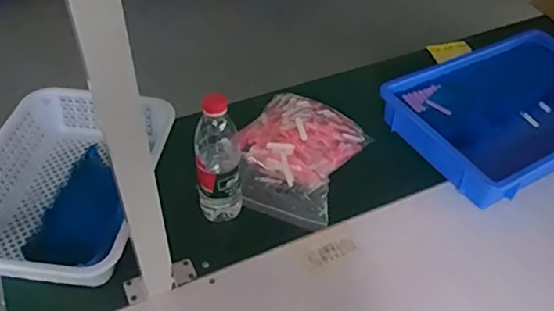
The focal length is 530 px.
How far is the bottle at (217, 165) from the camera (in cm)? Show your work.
Opposite edges: (212, 92), (222, 221)
Real size ~ 19.2 cm
Apparent size = sqrt((222 - 212)**2 + (221 - 92)**2) = 129 px
Depth = focal length * real size / apparent size = 530 * 19.2 / 129 = 78.9 cm
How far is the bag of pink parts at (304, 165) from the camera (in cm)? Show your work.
Opposite edges: (323, 103), (263, 212)
Real size ~ 21.8 cm
Apparent size = sqrt((323 - 263)**2 + (212 - 103)**2) = 124 px
Depth = focal length * real size / apparent size = 530 * 21.8 / 124 = 93.2 cm
